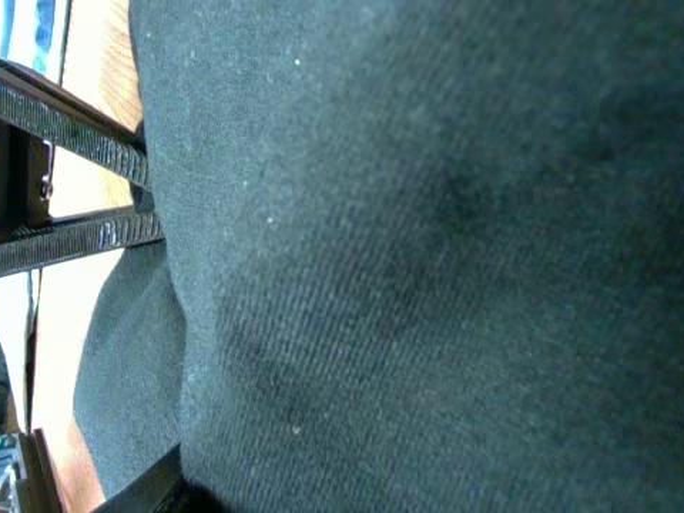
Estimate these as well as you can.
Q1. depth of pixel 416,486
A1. In camera coordinates, pixel 416,486 has a depth of 7.1 centimeters.

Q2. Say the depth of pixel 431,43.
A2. Seen from the camera, pixel 431,43 lies at a depth of 6.4 centimeters.

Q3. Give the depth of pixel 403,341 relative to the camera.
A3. In this image, the depth of pixel 403,341 is roughly 7.1 centimeters.

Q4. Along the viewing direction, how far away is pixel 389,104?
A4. Judging by eye, pixel 389,104 is 6.7 centimeters from the camera.

